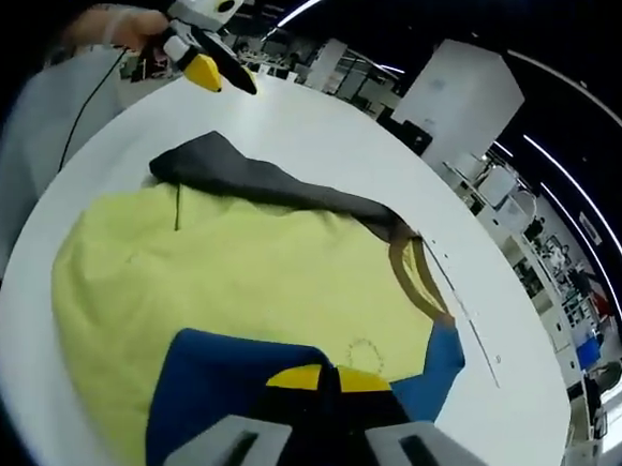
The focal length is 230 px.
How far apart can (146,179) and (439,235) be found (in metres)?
0.479

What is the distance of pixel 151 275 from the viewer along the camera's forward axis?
111 millimetres

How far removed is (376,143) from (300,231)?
26.93 inches

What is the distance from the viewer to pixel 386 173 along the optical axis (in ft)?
1.713

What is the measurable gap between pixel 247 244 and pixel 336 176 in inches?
9.50

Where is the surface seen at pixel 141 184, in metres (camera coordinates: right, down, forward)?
(-0.179, -0.057, 0.186)

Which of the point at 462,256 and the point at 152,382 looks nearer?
the point at 152,382

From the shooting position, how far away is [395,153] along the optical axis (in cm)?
77.2

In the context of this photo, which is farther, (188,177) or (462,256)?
(462,256)

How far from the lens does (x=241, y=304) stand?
13.5cm

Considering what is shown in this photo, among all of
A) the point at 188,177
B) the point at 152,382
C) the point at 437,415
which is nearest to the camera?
the point at 152,382

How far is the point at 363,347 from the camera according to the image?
0.151m

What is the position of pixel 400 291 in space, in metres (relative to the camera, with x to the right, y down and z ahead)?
(0.093, 0.060, 0.216)

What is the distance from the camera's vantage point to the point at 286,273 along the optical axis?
173mm

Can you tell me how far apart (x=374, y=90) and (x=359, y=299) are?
6.042 metres

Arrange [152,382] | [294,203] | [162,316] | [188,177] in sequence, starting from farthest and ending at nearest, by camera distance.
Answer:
[294,203]
[188,177]
[162,316]
[152,382]

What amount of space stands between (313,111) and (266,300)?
2.462ft

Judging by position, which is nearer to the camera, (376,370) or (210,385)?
(210,385)

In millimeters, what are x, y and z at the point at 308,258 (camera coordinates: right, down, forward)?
(-2, 22, 196)

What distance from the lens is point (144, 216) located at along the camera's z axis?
14.9 cm

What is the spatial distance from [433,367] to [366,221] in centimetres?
19.3

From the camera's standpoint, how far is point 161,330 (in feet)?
0.311

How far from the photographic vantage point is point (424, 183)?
648 millimetres
